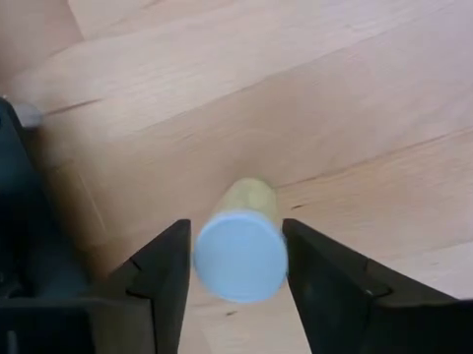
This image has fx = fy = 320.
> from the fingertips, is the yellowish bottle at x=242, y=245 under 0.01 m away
no
